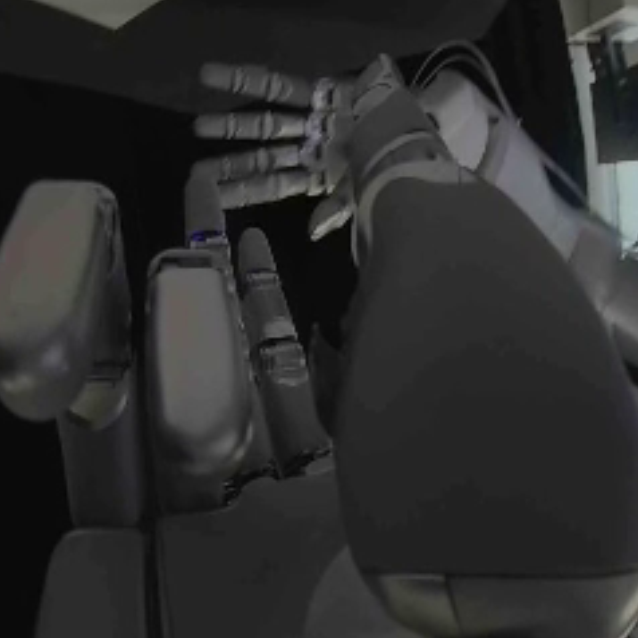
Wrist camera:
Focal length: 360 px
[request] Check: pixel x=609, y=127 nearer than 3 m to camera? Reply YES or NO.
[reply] YES
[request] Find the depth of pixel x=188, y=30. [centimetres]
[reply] Measured from the camera, pixel x=188, y=30 is 34.3 cm away.
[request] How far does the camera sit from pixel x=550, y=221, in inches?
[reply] Pixel x=550, y=221 is at a depth of 16.5 in.
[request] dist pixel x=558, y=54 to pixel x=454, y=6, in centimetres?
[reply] The distance of pixel x=558, y=54 from pixel x=454, y=6 is about 121.8 cm.
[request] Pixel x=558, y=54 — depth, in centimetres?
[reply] Pixel x=558, y=54 lies at roughly 114.9 cm from the camera.
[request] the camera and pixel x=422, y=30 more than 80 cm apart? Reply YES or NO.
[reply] NO
